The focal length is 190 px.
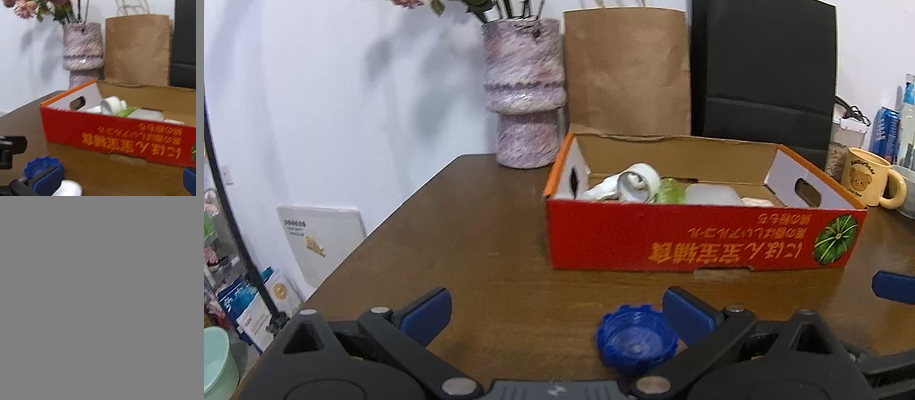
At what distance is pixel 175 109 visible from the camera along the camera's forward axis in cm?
43.9

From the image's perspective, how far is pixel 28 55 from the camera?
2.643ft

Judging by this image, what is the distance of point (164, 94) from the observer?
0.44 metres

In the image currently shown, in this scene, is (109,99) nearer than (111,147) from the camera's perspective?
No

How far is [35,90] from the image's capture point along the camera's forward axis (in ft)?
2.75

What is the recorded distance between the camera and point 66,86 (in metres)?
0.75

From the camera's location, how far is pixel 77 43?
1.765 feet

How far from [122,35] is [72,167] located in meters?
0.42

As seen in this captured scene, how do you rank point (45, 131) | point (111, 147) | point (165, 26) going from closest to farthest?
1. point (111, 147)
2. point (45, 131)
3. point (165, 26)

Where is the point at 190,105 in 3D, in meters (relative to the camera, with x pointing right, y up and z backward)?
(0.228, -0.013, -0.418)

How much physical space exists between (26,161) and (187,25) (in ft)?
1.53

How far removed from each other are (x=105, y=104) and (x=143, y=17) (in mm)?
294

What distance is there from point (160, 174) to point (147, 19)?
1.419 ft

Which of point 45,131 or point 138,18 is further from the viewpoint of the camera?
point 138,18

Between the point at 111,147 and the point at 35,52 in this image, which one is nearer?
the point at 111,147

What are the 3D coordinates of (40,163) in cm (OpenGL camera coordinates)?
(-8.3, -8.9, -24.4)

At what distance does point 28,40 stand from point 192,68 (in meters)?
0.69

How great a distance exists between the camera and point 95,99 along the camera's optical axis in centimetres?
48.9

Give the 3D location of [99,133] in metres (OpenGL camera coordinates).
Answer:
(0.002, -0.054, -0.281)

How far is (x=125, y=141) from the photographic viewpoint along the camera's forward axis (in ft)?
0.87

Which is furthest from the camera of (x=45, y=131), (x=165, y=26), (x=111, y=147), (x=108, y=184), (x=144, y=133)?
(x=165, y=26)

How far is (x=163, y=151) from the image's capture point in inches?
9.63

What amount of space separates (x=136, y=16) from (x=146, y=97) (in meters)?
0.25
